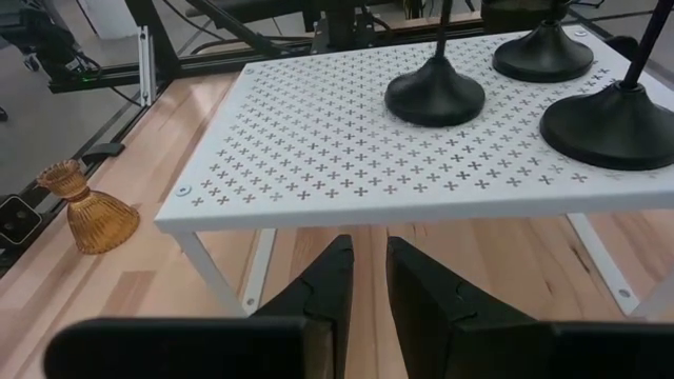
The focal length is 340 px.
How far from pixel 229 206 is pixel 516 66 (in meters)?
0.23

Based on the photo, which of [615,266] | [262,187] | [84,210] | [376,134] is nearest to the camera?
[262,187]

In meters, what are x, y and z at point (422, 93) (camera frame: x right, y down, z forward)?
(0.056, -0.065, 0.226)

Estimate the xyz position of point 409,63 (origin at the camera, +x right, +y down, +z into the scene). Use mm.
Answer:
(62, -111, 296)

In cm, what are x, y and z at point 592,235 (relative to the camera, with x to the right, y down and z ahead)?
(22.6, 3.8, 30.0)

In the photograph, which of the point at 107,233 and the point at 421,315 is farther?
the point at 107,233

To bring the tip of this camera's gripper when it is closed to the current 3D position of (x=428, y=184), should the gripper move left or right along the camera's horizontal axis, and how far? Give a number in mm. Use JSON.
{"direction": "right", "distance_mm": 38}

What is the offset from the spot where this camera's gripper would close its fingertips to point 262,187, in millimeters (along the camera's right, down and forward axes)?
(-54, -21, 92)

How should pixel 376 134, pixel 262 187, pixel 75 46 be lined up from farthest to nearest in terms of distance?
1. pixel 75 46
2. pixel 376 134
3. pixel 262 187

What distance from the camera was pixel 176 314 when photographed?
0.30m

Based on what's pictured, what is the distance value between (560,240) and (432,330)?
0.966 ft

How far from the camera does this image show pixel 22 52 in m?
0.67

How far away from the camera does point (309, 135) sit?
0.24 m

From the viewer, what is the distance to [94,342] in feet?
0.12

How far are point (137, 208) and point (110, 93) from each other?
47.8 cm

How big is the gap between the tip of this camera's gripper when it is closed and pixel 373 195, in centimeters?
7.7

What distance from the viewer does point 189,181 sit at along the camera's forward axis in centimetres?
21.5

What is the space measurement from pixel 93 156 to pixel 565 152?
1.923 feet

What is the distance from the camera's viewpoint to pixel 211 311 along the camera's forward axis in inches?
11.68

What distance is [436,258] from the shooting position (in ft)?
1.00

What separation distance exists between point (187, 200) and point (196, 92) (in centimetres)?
50.8

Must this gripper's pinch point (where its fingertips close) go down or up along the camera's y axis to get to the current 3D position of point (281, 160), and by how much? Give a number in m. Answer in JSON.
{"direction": "up", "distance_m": 0.039}

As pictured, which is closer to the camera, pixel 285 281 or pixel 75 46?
pixel 285 281

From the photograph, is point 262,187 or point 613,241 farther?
point 613,241

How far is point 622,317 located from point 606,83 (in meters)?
0.17

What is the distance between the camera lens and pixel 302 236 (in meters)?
0.35

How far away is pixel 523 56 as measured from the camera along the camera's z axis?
0.830 ft
